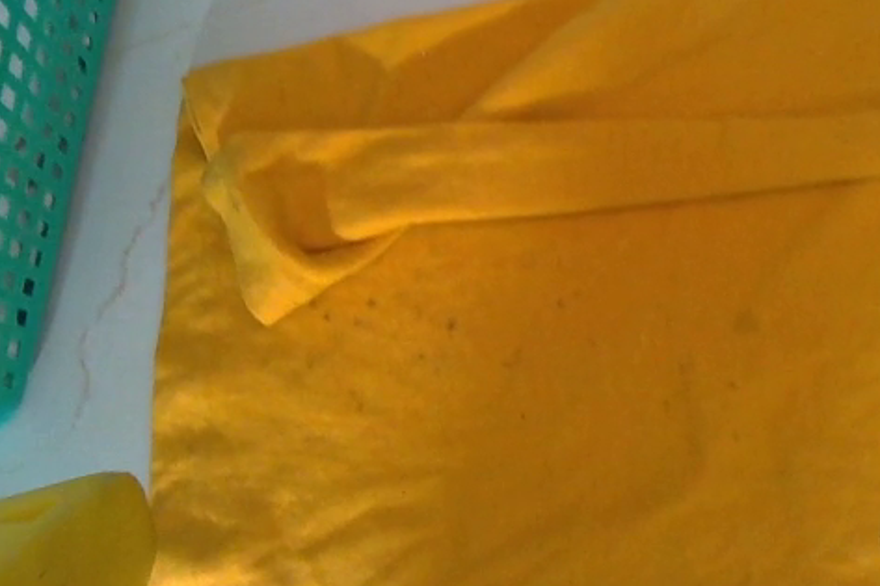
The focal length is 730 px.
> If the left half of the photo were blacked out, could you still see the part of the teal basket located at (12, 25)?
no
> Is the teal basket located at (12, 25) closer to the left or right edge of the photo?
left
